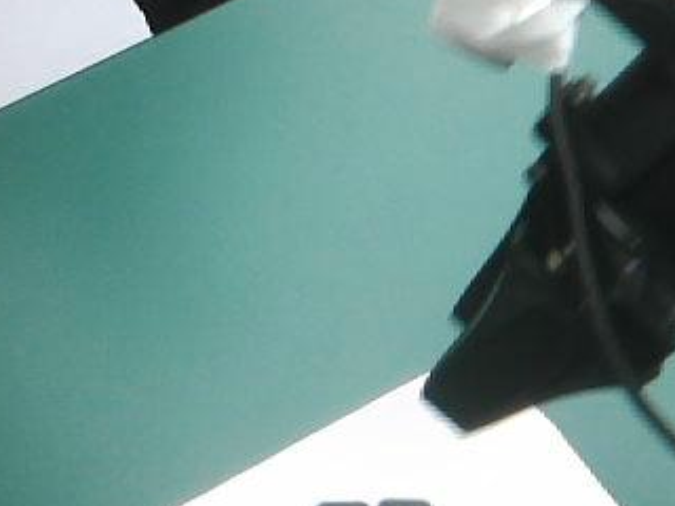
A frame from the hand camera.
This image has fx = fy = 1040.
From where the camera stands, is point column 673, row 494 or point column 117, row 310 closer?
point column 673, row 494
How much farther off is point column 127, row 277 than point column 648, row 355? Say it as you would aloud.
two hundred fifty-one millimetres
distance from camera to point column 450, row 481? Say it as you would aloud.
five hundred one millimetres
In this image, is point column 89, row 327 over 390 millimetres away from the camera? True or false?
true
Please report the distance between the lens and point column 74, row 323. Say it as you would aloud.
five hundred sixty-five millimetres
